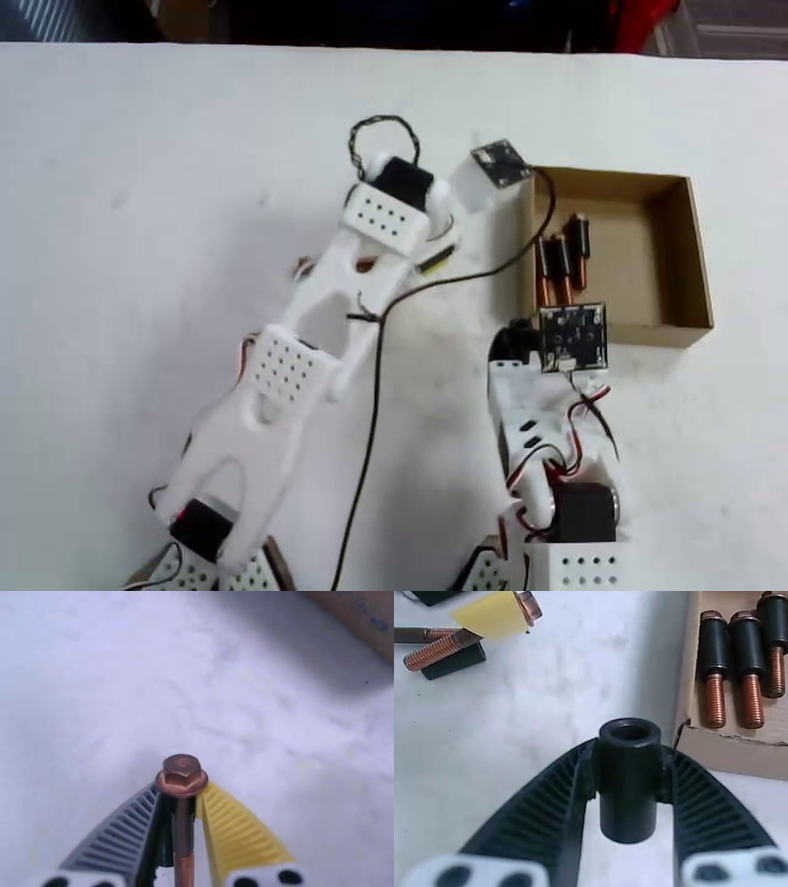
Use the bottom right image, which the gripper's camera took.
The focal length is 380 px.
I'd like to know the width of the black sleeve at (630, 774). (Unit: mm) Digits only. 22
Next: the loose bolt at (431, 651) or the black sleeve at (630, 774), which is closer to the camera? black sleeve
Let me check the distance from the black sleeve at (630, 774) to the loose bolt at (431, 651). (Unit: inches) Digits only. 6.0
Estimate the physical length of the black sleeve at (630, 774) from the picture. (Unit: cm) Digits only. 4.2
